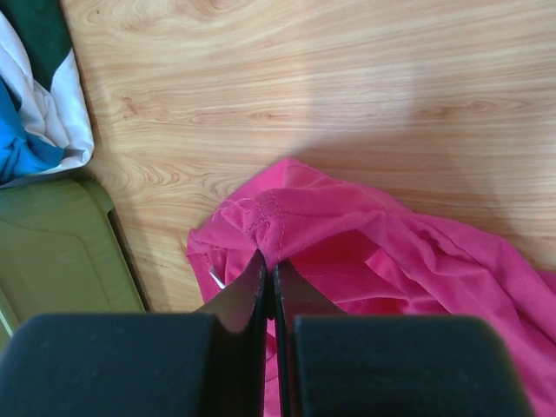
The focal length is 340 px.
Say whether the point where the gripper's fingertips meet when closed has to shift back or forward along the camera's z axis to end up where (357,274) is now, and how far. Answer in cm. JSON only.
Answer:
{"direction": "forward", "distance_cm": 7.8}

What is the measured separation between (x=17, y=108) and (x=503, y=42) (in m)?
0.430

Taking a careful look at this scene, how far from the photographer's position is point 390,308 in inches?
9.47

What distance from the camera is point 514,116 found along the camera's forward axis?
0.179 meters

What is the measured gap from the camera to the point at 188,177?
358mm

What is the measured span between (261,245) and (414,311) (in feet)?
0.505

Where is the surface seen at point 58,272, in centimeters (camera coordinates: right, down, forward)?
(-26.2, 8.0, 40.5)

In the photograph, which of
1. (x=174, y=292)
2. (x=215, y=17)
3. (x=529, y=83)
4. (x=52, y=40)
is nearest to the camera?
(x=529, y=83)

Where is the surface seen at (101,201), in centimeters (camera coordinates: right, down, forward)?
(-23.7, -0.8, 45.9)

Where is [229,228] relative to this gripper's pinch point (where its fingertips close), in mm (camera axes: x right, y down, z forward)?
(-40, -1, 166)

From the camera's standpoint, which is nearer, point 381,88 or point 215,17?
point 381,88

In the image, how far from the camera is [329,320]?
0.111ft

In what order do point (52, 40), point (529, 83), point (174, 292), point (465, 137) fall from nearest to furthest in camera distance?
point (529, 83) → point (465, 137) → point (52, 40) → point (174, 292)

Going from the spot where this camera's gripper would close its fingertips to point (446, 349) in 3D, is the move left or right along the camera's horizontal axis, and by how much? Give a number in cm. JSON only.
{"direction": "right", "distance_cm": 1.8}

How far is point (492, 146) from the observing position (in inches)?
7.47

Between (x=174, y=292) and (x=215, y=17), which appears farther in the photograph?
(x=174, y=292)

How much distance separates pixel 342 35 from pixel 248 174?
5.46 inches

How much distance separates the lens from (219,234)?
32.7 centimetres

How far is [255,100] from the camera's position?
0.272 metres

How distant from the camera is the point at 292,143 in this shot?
267 mm

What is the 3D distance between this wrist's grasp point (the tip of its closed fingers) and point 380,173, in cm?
12.2

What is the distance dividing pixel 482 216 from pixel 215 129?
0.223 m

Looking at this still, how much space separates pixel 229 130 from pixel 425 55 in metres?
0.167

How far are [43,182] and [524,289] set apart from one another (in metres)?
0.503

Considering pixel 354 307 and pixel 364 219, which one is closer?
pixel 364 219

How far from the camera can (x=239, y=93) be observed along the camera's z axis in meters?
0.279

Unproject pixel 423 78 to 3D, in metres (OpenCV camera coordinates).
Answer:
(0.088, -0.076, 0.197)
